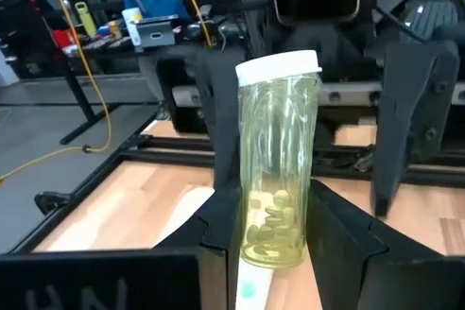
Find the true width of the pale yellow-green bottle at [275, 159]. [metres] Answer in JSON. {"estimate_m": 0.023}
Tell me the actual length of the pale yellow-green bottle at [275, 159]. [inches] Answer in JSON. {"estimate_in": 2.6}
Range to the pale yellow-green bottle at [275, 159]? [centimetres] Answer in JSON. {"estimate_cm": 9.6}
